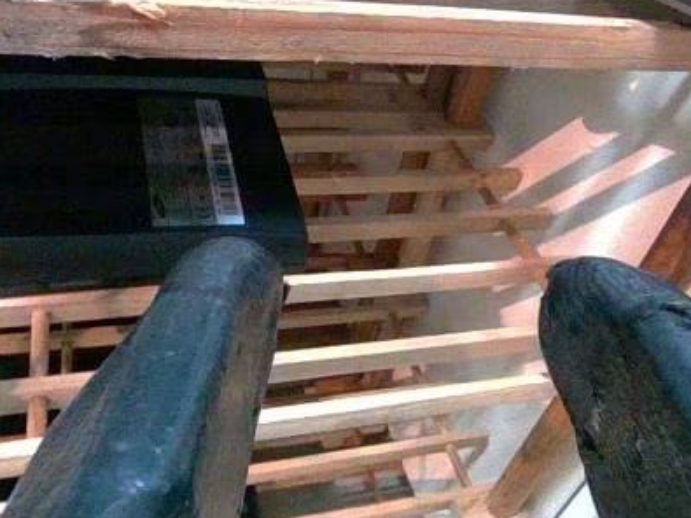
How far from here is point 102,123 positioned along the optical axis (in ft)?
1.103

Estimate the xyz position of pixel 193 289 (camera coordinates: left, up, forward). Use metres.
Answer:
(0.017, -0.003, 0.079)

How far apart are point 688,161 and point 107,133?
272 mm

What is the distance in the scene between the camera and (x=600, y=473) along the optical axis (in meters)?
0.087

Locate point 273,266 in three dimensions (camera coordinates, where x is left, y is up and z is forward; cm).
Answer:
(1.0, -0.1, 9.8)

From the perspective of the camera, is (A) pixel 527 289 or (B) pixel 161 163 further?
(A) pixel 527 289

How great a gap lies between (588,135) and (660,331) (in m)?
0.354

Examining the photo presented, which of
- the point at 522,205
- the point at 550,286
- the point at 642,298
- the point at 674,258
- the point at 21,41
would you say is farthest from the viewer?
the point at 522,205

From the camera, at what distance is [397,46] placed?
0.584 ft

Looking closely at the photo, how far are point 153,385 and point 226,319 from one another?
0.039 feet

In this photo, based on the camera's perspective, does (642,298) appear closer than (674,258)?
Yes

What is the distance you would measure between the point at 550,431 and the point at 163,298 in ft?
1.289

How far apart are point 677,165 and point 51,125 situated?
0.294 m

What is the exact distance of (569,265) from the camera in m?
0.095

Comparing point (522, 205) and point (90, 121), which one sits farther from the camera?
point (522, 205)

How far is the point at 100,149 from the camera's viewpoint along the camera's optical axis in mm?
326

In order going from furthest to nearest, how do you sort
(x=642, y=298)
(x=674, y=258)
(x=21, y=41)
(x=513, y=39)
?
(x=674, y=258) > (x=513, y=39) > (x=21, y=41) > (x=642, y=298)

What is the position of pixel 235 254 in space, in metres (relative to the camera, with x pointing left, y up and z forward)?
(0.014, 0.001, 0.089)

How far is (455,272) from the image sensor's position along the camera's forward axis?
40.2cm

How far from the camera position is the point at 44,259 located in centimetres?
29.7

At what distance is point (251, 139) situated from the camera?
1.172ft

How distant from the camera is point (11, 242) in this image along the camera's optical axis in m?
0.287

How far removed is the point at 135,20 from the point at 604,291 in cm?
12.2
